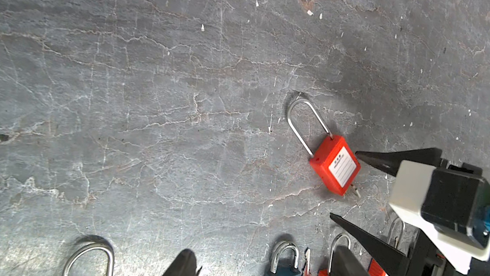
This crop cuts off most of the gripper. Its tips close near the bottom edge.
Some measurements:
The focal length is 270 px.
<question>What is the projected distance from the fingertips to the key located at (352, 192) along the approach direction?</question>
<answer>~0.182 meters</answer>
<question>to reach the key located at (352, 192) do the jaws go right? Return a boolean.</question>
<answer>true</answer>
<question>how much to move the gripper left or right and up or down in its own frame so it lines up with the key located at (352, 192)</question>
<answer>right 0.107 meters, down 0.133 meters</answer>
